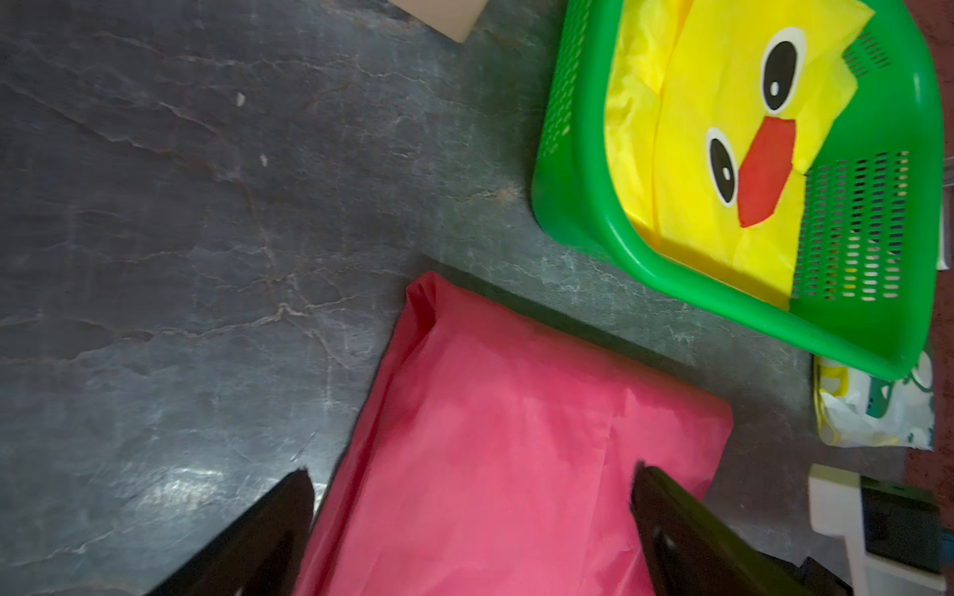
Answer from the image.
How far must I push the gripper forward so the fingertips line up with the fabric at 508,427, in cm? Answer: 6.8 centimeters
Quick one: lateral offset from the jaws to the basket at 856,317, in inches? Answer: Right: 13.6 inches
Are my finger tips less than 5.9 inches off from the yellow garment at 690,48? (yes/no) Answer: No
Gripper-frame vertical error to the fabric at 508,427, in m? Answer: Down: 0.052 meters
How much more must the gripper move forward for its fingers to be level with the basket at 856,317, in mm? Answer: 198 millimeters
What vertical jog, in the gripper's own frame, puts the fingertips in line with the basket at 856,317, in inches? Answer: Down: 2.5 inches
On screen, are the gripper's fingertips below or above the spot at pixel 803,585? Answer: Above
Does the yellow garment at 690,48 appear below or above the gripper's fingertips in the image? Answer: Above
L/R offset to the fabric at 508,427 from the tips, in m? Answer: Right: 0.019 meters
